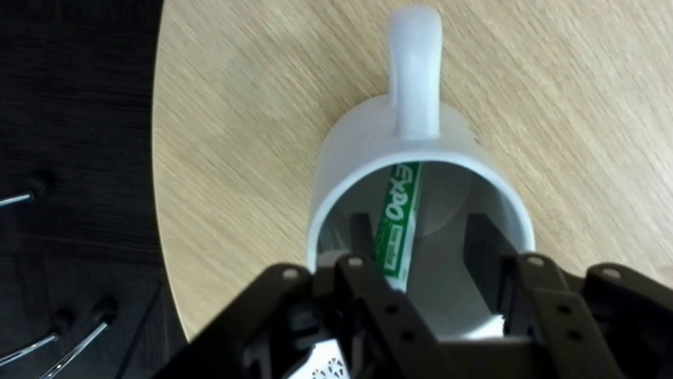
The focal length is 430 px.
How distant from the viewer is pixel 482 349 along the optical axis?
9.2cm

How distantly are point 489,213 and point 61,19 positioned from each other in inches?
43.13

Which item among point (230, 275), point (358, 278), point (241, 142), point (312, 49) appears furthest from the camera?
point (230, 275)

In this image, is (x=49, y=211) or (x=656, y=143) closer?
(x=656, y=143)

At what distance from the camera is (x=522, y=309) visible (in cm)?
10.7

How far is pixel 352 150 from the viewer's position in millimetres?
173

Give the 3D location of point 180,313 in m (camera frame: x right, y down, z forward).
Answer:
(-0.111, 0.088, 0.306)

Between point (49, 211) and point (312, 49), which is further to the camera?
point (49, 211)

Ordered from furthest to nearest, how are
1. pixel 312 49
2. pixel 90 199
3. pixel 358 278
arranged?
1. pixel 90 199
2. pixel 312 49
3. pixel 358 278

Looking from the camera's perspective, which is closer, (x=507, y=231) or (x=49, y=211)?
(x=507, y=231)

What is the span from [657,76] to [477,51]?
3.83 inches

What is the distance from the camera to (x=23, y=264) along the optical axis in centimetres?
121.1

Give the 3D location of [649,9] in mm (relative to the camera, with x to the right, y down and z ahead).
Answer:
(160, -92, 221)

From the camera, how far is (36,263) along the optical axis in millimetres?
1206

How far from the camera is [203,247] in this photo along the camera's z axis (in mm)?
286

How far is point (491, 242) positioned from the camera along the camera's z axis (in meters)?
0.140

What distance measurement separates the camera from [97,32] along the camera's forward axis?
3.189 ft

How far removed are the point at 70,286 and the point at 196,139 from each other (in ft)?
3.990

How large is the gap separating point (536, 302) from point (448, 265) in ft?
0.439

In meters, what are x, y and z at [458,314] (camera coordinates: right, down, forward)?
(0.055, 0.056, 0.192)

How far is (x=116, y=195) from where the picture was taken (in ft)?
3.654

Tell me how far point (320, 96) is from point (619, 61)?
16.2 centimetres

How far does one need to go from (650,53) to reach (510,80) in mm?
72
